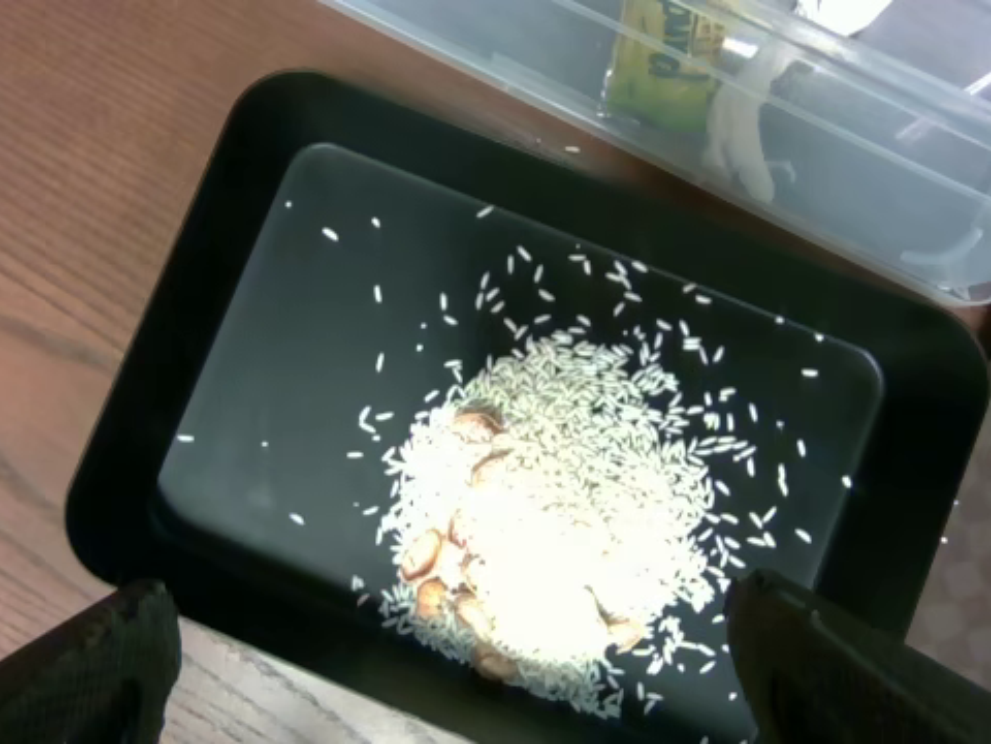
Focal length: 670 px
For alignment with the black tray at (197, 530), would you move the gripper left or right?
Answer:
left
Teleop check — nudging the hand 80 mm forward, would it still be short of the black tray?
Answer:
yes
